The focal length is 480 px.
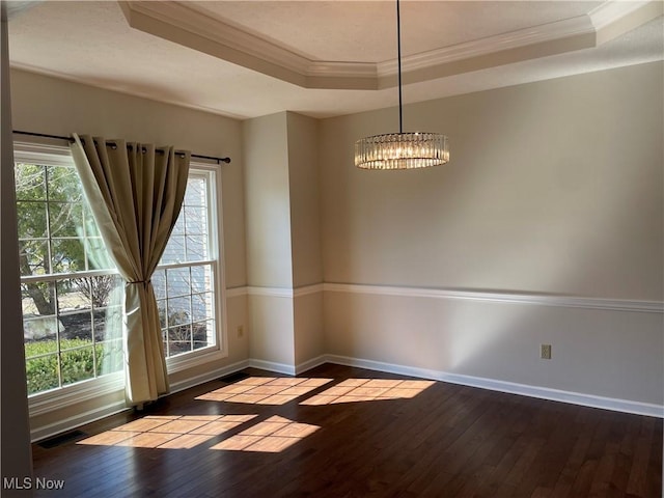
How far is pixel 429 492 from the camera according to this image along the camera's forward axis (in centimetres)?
257

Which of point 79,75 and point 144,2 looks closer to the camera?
point 144,2

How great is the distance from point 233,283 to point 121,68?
2.24 metres

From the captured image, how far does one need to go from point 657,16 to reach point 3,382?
141 inches

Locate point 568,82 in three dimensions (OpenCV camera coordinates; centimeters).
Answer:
(180, -127, 366)

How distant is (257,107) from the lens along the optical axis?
4383 millimetres

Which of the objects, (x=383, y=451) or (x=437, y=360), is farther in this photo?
(x=437, y=360)

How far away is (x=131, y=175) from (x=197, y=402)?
189 centimetres

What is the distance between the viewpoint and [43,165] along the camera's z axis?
3357 mm

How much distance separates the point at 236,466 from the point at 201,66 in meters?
2.59

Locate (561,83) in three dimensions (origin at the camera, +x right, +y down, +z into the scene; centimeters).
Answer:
(176, -127, 368)

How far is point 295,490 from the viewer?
2.62 m

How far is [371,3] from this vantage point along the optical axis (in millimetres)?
2779

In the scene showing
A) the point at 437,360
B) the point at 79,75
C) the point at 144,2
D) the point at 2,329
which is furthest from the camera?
the point at 437,360

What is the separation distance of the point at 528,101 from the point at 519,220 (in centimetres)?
95

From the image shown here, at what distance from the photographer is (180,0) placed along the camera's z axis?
8.83 ft

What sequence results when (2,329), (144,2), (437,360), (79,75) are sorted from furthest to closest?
(437,360) → (79,75) → (144,2) → (2,329)

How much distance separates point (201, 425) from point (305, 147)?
8.88 ft

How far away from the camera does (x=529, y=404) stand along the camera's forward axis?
372cm

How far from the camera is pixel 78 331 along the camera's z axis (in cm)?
357

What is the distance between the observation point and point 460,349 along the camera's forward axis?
13.9ft

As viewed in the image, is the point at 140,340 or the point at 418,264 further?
the point at 418,264

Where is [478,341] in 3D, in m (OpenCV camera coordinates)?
(1.26, 0.80, 4.13)
